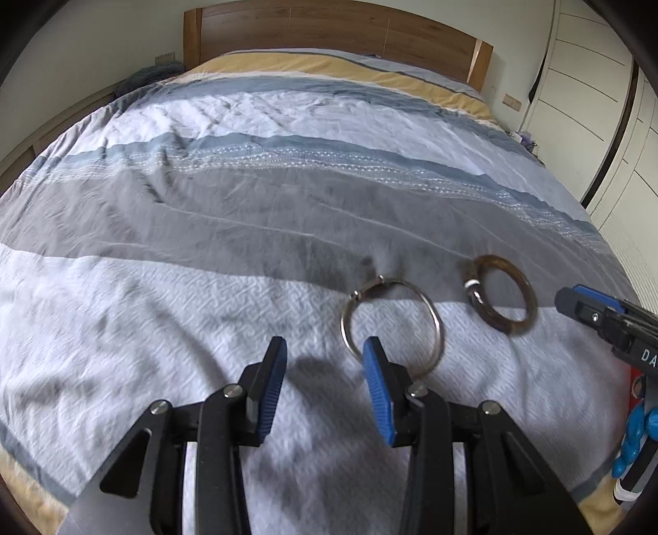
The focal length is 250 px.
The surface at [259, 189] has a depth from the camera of 8.4 inches.
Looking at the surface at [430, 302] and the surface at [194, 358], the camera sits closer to the surface at [194, 358].
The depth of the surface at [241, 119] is 13.9 inches.
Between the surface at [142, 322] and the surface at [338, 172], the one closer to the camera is the surface at [142, 322].
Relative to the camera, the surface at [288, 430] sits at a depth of 4.1 inches.
